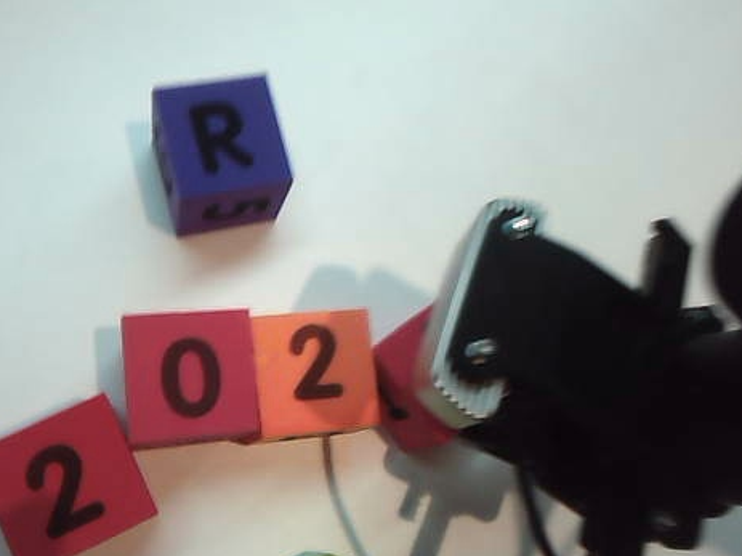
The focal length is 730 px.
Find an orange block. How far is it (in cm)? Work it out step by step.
Location: (314, 354)
Endpoints: (306, 313), (319, 432)
Apparent span = √((319 − 306)² + (432 − 313)²) = 120 px
Real span ≈ 5.0 cm
Distance = focal length × real span / apparent span = 730 × 5.0 / 120 = 30.4 cm
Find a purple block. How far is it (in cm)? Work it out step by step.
Location: (218, 141)
Endpoints: (209, 84), (233, 224)
Apparent span = √((233 − 209)² + (224 − 84)²) = 142 px
Real span ≈ 6.5 cm
Distance = focal length × real span / apparent span = 730 × 6.5 / 142 = 33.4 cm
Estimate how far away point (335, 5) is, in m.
0.397
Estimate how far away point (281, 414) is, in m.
0.293
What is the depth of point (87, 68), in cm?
35.5
